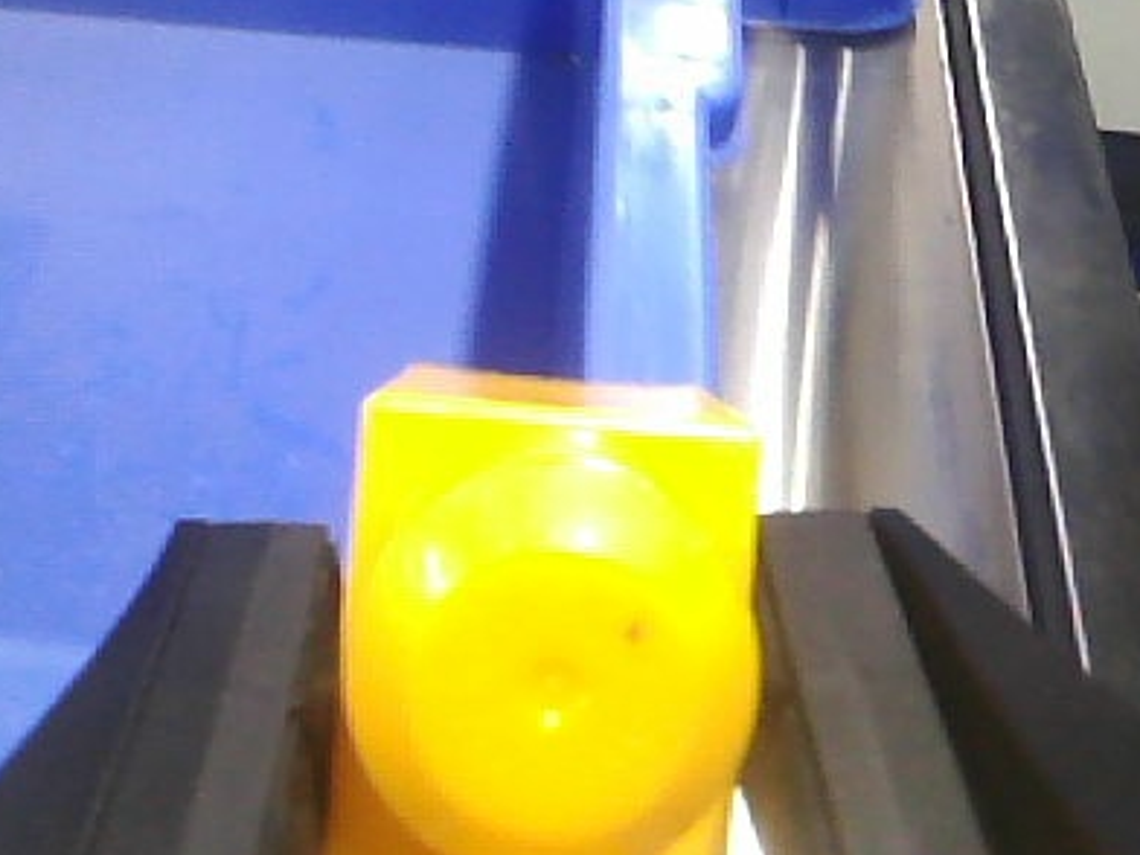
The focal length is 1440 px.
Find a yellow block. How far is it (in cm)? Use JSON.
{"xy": [554, 533], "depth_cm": 9.1}
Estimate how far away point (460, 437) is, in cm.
10.3
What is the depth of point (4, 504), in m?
0.356
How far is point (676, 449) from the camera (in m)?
0.103
